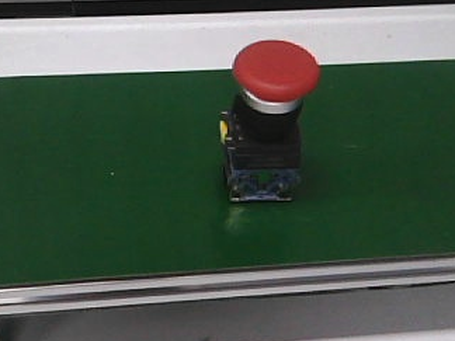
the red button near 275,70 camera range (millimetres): 304
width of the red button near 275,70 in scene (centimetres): 3.8
